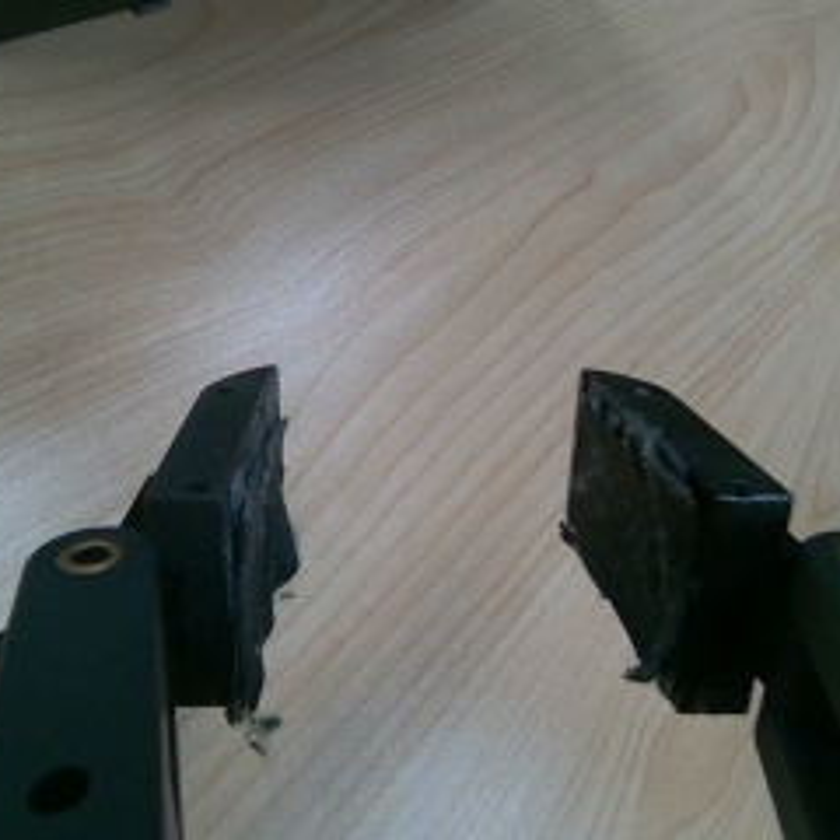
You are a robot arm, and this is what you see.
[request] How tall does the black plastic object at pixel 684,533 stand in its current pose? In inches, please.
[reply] 3.4
